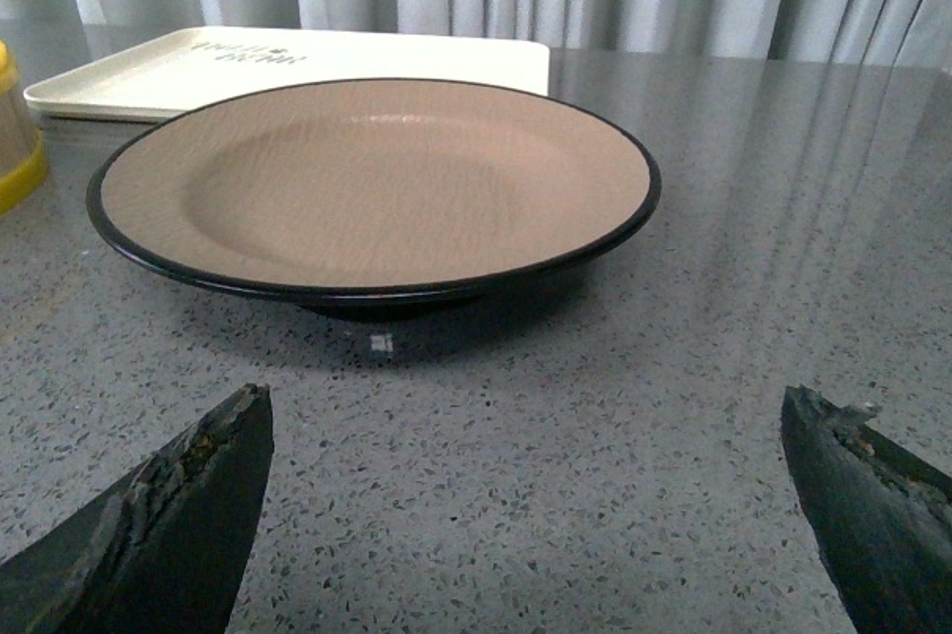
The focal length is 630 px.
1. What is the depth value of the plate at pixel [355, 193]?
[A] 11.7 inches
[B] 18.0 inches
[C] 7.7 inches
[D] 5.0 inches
A
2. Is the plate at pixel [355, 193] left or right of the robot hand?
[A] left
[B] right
A
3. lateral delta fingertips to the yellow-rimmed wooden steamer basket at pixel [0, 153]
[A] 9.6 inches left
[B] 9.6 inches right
A
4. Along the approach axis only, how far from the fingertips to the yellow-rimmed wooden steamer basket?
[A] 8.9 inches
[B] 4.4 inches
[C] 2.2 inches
A
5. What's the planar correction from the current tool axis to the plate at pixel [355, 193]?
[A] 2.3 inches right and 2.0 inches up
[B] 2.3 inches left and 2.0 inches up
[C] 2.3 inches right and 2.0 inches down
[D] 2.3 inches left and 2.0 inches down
D
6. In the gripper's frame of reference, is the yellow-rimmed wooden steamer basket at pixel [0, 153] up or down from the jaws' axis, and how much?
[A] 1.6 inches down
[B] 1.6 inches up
A
